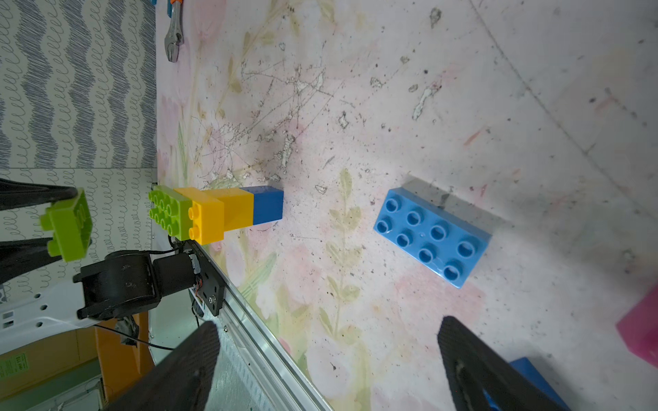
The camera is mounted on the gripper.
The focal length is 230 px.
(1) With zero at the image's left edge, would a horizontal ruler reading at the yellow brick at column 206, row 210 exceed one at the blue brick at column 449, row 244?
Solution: No
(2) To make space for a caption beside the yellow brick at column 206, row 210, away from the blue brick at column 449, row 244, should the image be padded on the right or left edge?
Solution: Left
